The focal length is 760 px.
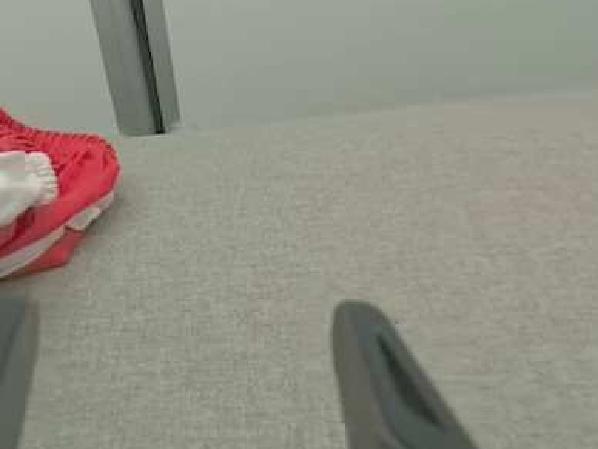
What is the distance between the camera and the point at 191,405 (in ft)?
0.758

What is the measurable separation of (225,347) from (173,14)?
49.4 centimetres

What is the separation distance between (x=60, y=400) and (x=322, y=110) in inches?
20.99

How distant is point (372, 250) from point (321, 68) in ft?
1.446

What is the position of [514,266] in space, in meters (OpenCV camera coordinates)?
(0.078, 0.016, 0.290)

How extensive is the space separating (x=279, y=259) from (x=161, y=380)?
0.077 m

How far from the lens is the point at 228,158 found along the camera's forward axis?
1.305ft

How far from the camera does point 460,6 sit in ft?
2.265

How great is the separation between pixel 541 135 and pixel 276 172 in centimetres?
13.2

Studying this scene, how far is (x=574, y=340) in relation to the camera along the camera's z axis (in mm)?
253

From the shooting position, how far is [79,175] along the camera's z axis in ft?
1.096

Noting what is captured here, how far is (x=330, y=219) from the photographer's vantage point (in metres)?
0.325

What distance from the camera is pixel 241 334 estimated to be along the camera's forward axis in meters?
0.259

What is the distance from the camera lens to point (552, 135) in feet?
1.287

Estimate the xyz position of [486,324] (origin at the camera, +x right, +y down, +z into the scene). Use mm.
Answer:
(61, 34, 260)

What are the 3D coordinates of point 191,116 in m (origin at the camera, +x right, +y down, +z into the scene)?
(-0.106, -0.105, 0.730)

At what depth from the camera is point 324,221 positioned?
32.5cm
